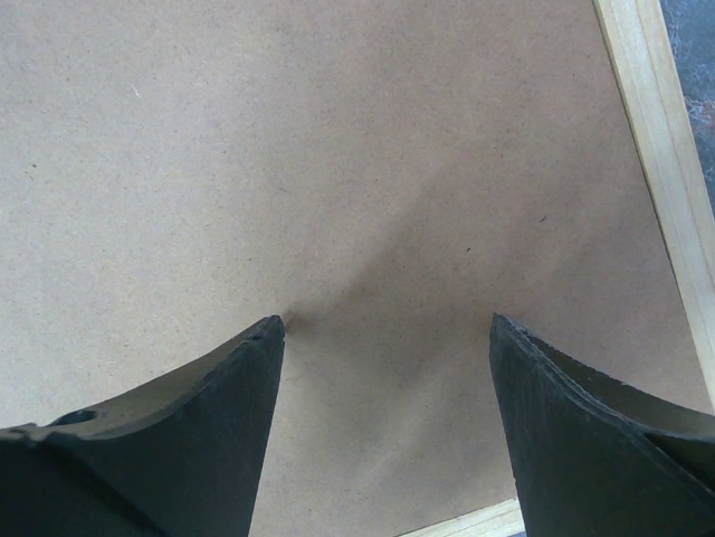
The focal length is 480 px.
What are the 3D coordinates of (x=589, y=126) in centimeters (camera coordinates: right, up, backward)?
(7.2, 4.4, -14.5)

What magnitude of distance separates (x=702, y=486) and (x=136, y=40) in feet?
0.55

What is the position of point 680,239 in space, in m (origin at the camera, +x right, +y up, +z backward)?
(0.106, 0.009, -0.150)

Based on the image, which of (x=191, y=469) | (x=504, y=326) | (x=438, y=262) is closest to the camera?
(x=191, y=469)

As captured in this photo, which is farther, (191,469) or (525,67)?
(525,67)

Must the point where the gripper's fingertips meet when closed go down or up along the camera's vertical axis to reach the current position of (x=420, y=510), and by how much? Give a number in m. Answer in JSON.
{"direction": "down", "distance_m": 0.072}

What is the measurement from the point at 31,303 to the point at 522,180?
16.7cm

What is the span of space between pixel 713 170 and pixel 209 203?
161mm

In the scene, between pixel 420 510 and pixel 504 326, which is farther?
pixel 420 510

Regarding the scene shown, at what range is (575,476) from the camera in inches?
3.09

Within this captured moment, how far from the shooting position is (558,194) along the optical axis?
0.15 m

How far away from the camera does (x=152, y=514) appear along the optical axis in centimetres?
7.1

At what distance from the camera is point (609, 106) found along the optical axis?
5.62 inches

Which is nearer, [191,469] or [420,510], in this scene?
[191,469]

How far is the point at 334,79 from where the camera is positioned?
0.15m

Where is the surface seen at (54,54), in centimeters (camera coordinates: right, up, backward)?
(-9.0, 6.3, -14.8)

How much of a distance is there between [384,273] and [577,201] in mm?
66

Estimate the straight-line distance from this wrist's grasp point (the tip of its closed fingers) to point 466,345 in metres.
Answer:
0.03

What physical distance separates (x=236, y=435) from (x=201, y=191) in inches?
3.20

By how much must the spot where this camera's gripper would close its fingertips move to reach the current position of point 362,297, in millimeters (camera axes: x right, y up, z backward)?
(-7, 8, -12)

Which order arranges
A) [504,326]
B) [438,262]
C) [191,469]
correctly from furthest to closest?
[438,262]
[504,326]
[191,469]

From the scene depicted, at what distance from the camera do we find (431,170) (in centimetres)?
15.1

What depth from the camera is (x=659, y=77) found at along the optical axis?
14.0 centimetres

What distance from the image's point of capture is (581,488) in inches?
3.01

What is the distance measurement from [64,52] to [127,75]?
1.9 cm

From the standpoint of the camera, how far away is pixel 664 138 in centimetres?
14.3

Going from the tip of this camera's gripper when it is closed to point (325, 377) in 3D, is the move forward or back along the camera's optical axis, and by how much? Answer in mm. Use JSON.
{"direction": "forward", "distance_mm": 19}
